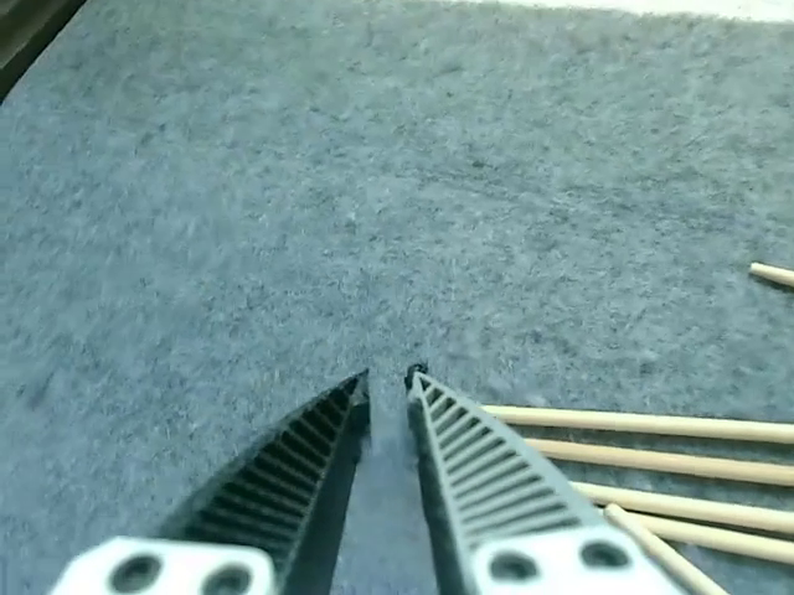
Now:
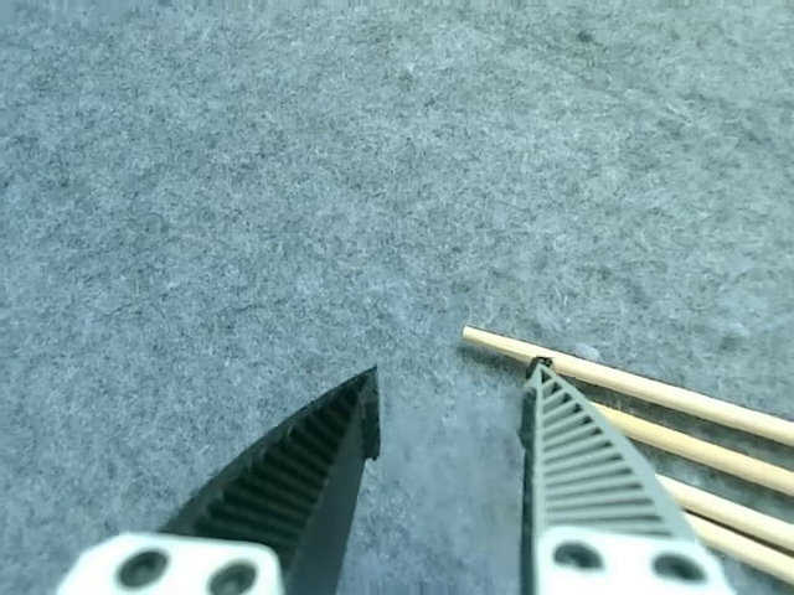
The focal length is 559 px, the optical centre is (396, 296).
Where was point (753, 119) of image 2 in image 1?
[620, 194]
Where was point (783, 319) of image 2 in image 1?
[685, 338]
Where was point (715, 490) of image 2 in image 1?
[665, 490]
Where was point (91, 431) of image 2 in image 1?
hidden
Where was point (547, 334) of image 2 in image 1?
[503, 394]
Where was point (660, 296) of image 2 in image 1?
[583, 343]
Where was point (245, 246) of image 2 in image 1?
[248, 382]
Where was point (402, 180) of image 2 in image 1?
[363, 301]
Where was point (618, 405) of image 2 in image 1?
[571, 438]
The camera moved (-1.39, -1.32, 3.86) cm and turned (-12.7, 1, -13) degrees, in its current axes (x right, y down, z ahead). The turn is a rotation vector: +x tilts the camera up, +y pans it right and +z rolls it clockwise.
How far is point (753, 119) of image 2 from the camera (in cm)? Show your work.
Same point in image 1: (620, 194)
Lens distortion: small
Without the rotation = (620, 194) rotated by (12.7, -1, 13) degrees = (654, 117)
Shift in x = 654 - 753 = -99 px
Pixels from centre = 654 - 396 = 258 px
Depth = (focal length * move right - pixels from centre * move ahead) / shift = (559 * (-1.39) - 258 * 3.86) / (-99) = (-777.01 - 995.88) / (-99) = -1772.89 / (-99) = 17.9 cm
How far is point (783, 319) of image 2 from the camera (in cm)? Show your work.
Same point in image 1: (685, 338)
Lens distortion: small
Without the rotation = (685, 338) rotated by (12.7, -1, 13) degrees = (669, 277)
Shift in x = 669 - 783 = -114 px
Pixels from centre = 669 - 396 = 273 px
Depth = (focal length * move right - pixels from centre * move ahead) / shift = (559 * (-1.39) - 273 * 3.86) / (-114) = (-777.01 - 1053.78) / (-114) = -1830.79 / (-114) = 16.1 cm
